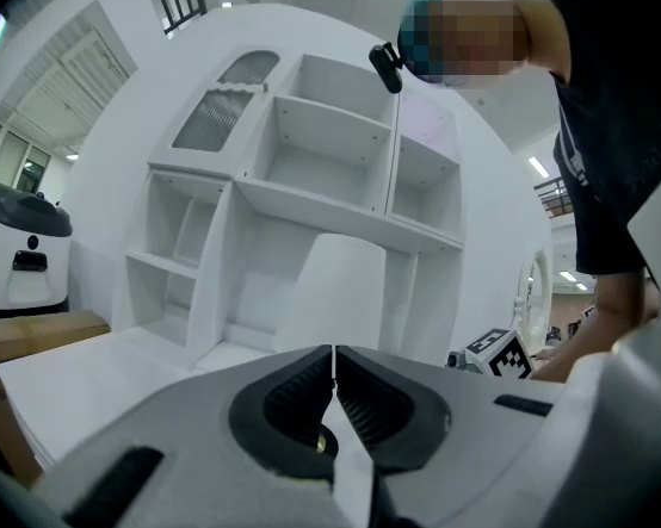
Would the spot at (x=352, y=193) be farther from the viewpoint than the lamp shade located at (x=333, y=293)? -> yep
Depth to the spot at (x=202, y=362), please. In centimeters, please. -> approx. 39.1 cm
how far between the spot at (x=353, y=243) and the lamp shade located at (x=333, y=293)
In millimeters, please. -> approx. 66 mm
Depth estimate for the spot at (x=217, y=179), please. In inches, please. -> approx. 14.8 in
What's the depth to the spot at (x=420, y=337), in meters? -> approx. 0.587 m
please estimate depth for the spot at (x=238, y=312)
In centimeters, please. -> approx. 60.2 cm
